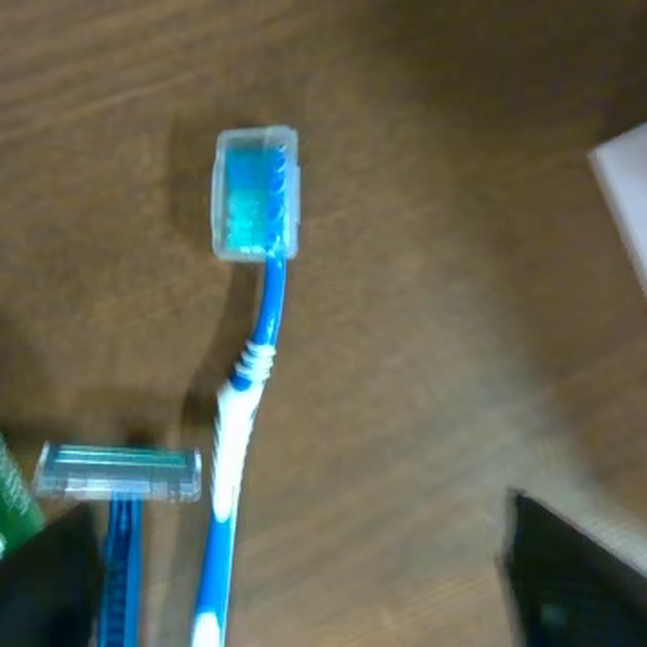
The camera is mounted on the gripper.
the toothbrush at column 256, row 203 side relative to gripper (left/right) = Left.
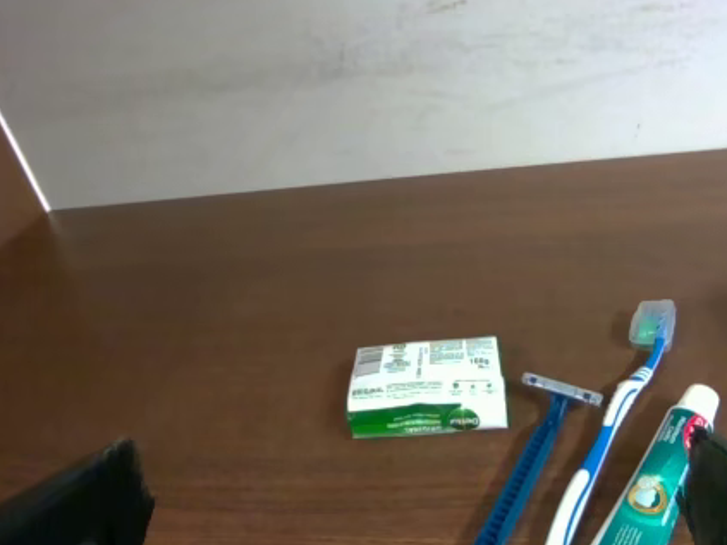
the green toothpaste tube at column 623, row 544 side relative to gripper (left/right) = Right.
